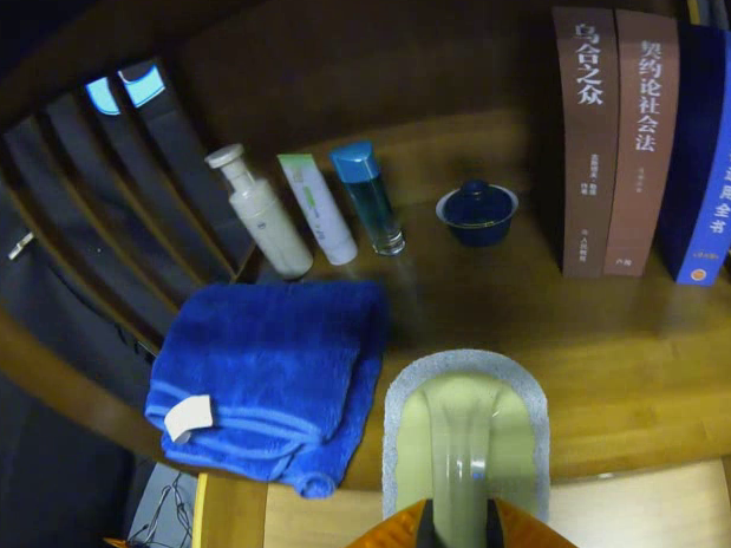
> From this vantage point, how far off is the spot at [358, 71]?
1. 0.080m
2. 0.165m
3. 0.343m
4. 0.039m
3
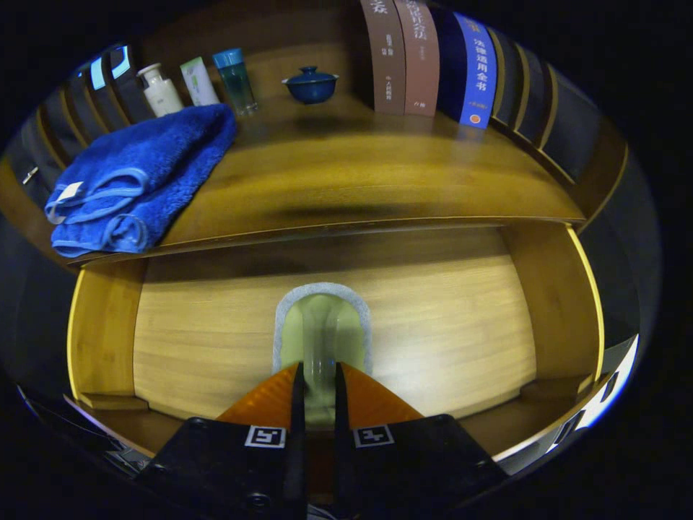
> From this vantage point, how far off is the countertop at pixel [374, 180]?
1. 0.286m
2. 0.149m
2
